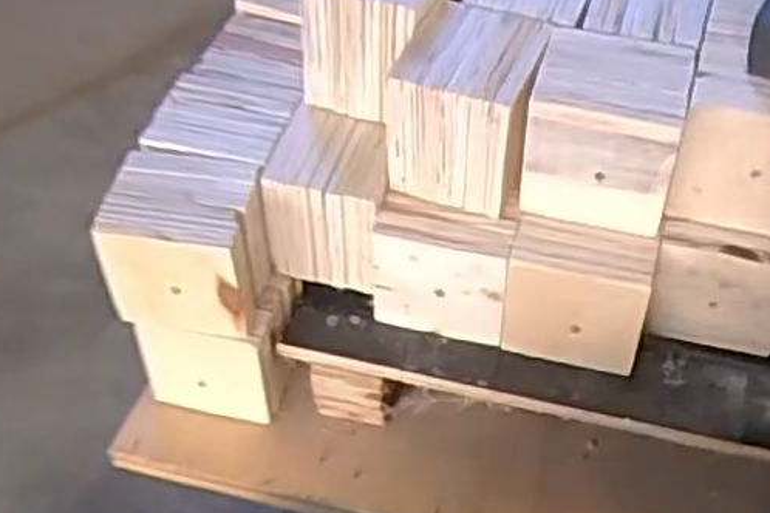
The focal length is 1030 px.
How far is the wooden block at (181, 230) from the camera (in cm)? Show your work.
Edge pixels: (181, 152), (181, 329)
True size ≈ 11.8 cm
Apparent size = 329 - 152 = 177 px
Depth = focal length × true size / apparent size = 1030 × 11.8 / 177 = 68.7 cm
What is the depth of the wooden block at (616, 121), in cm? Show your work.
Edge pixels: (621, 37), (583, 225)
True size ≈ 12.3 cm
Apparent size = √((621 - 583)² + (225 - 37)²) = 192 px
Depth = focal length × true size / apparent size = 1030 × 12.3 / 192 = 66.0 cm
